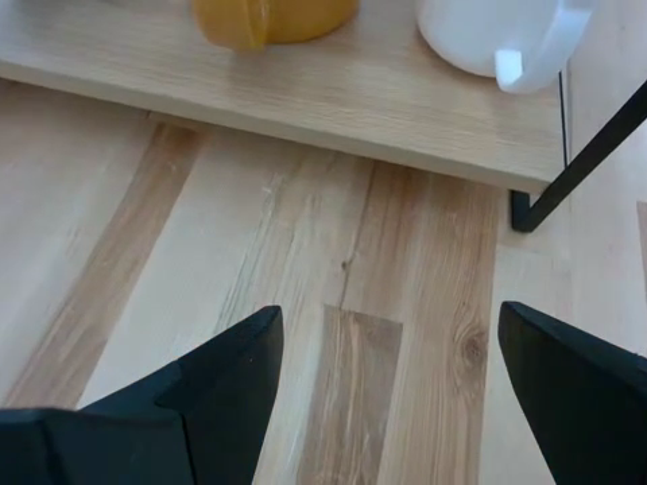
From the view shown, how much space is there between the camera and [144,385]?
68 millimetres

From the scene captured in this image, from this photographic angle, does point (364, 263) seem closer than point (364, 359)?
No

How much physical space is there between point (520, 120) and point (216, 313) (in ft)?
0.60

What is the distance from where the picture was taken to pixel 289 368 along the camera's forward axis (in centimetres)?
20.0

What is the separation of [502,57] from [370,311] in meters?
0.14

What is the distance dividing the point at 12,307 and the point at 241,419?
0.18 meters

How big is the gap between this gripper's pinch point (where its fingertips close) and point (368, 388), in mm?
100

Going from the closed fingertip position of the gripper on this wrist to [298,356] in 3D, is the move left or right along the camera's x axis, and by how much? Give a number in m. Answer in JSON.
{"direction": "left", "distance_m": 0.028}

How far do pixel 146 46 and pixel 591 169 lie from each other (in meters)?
0.23

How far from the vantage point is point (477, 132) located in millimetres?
216

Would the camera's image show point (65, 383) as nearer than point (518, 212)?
Yes

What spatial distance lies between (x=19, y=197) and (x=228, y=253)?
112 mm

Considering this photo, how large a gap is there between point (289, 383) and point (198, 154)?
138 mm

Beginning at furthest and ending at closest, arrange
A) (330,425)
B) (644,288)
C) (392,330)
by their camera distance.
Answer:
1. (644,288)
2. (392,330)
3. (330,425)

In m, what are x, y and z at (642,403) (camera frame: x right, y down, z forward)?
(0.045, 0.023, 0.058)

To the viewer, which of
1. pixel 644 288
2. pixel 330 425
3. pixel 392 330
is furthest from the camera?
pixel 644 288

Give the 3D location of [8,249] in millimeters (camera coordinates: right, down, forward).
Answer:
(-152, 4, 218)

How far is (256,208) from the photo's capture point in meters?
0.24

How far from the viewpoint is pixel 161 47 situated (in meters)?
0.23

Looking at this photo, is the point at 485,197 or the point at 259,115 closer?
the point at 259,115

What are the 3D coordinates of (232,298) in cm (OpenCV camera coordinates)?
(-4.4, 2.7, 21.4)

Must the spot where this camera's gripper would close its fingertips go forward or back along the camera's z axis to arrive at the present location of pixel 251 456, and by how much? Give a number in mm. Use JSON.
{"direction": "back", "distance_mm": 24}

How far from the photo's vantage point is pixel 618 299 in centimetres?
22.6

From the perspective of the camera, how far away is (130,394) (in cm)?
6.5

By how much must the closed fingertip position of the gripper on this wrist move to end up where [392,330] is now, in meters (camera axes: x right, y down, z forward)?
(0.017, 0.023, 0.102)

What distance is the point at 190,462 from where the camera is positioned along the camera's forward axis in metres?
0.06

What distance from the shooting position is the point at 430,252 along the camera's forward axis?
232 millimetres
